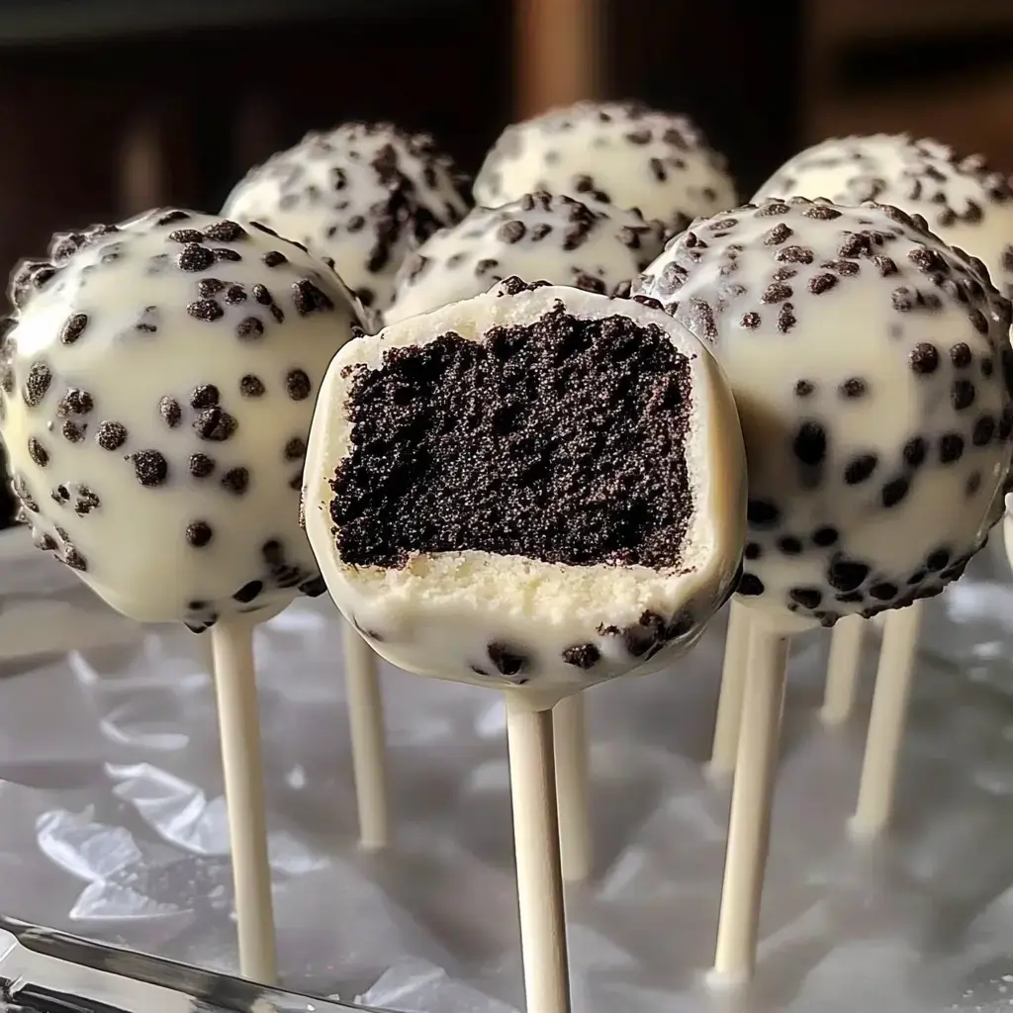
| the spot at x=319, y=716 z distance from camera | 34.6 cm. |
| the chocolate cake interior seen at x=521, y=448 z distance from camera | 20.6 cm. |
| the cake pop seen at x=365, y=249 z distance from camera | 28.5 cm. |
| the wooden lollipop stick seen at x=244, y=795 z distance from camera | 26.5 cm. |
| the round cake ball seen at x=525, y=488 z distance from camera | 20.5 cm. |
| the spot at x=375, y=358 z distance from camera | 20.8 cm. |
